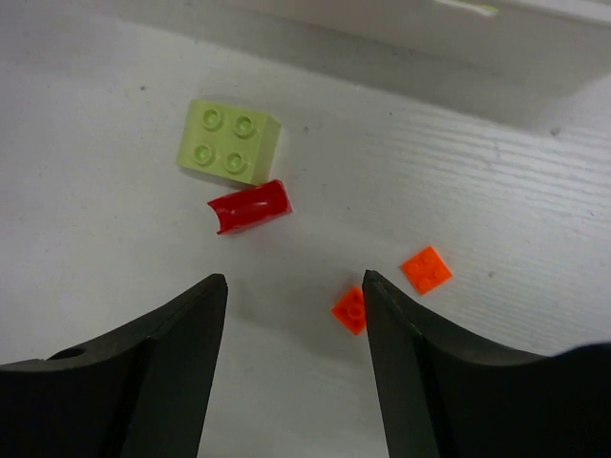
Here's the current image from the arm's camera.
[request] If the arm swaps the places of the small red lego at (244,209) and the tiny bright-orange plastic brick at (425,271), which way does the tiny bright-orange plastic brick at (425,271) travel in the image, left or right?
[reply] Left
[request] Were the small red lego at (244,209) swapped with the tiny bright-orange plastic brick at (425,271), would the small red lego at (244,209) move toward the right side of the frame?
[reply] Yes
